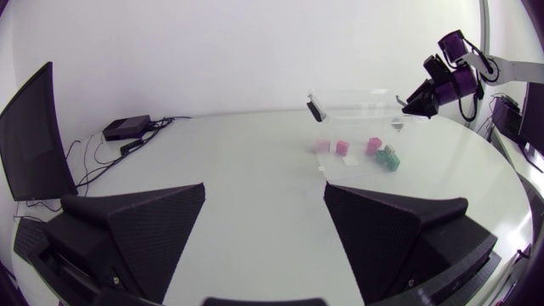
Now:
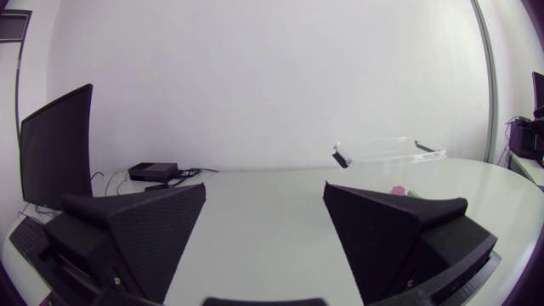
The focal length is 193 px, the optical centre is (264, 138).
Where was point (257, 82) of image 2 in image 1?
[226, 22]
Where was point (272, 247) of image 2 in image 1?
[247, 202]
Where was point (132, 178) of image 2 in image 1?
[107, 138]
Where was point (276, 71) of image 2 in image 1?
[247, 10]
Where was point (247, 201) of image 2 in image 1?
[221, 149]
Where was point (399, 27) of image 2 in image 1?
out of view
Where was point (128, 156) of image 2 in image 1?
[100, 114]
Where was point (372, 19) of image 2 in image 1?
out of view
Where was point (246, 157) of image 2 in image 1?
[218, 101]
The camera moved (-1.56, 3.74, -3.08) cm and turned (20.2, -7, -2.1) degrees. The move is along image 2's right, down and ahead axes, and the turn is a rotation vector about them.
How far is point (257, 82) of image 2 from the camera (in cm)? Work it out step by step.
Match in image 1: (226, 22)
Lens distortion: too large to triangulate
Depth ≈ 77.2 cm
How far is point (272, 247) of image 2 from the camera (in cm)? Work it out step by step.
Match in image 1: (247, 202)
Lens distortion: too large to triangulate
Depth ≈ 36.5 cm
